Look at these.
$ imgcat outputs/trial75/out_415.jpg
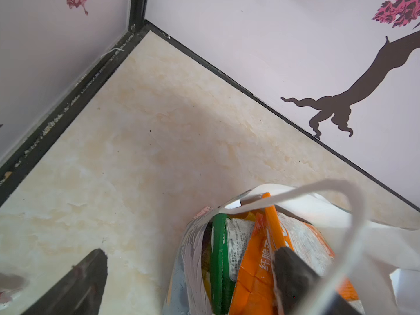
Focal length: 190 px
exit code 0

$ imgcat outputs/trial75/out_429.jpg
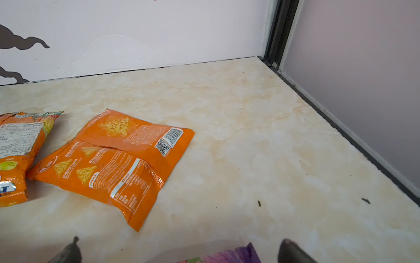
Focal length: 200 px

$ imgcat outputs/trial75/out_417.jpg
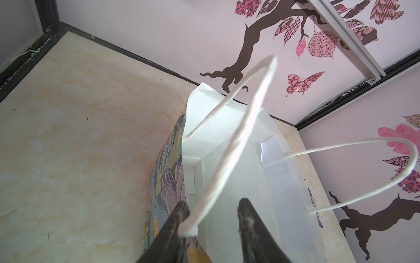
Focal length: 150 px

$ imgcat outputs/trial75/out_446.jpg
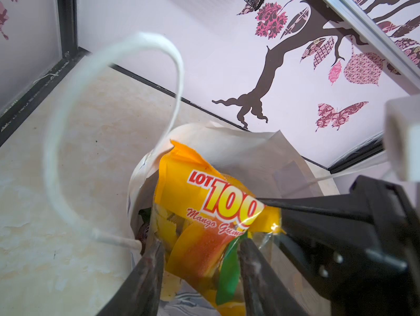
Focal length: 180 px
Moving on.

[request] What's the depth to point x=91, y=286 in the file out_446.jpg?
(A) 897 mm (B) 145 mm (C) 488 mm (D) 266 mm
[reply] (D) 266 mm
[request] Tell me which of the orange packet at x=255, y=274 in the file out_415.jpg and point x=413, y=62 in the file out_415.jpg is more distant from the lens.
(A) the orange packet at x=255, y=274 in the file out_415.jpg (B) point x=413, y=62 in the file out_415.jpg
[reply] (B) point x=413, y=62 in the file out_415.jpg
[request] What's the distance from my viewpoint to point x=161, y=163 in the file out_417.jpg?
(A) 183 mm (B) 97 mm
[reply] (A) 183 mm
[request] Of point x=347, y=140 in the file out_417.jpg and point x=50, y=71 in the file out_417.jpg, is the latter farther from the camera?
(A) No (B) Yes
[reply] (A) No
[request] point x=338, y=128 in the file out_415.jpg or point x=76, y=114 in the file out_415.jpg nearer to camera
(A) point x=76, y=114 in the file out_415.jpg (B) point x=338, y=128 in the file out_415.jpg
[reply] (A) point x=76, y=114 in the file out_415.jpg
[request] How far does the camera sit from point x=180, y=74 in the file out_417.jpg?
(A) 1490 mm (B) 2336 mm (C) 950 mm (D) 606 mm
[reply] (D) 606 mm
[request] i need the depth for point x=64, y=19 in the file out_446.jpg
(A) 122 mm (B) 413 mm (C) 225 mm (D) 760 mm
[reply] (B) 413 mm
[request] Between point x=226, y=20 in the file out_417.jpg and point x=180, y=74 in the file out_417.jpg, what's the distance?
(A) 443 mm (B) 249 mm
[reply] (B) 249 mm
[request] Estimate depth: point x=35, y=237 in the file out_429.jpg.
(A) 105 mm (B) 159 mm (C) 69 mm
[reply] (B) 159 mm
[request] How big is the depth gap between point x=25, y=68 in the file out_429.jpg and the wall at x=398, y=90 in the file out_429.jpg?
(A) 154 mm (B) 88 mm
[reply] (B) 88 mm
